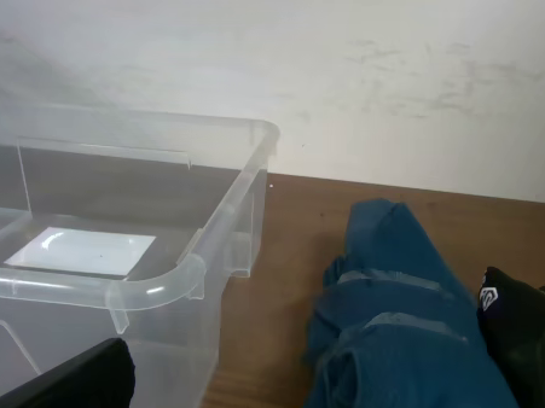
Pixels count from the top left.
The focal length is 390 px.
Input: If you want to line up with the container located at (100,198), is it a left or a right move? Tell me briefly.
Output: Left, no doubt.
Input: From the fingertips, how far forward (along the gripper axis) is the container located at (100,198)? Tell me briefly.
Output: 0.348 m from the fingertips.
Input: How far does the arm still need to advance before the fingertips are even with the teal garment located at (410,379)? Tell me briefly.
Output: Around 0.076 m forward.
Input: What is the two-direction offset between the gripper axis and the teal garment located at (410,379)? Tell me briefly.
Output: Move 0.046 m right and 0.088 m down.
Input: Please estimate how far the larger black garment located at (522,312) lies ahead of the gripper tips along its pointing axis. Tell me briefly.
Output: The larger black garment located at (522,312): 0.174 m.
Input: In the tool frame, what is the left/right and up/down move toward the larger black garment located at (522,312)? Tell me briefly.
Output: You'd move 0.157 m right and 0.123 m down.
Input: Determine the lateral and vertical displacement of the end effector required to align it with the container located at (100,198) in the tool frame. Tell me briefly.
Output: Move 0.257 m left and 0.099 m down.
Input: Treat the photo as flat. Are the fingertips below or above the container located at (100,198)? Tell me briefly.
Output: The fingertips appear below the container located at (100,198) in the photo.
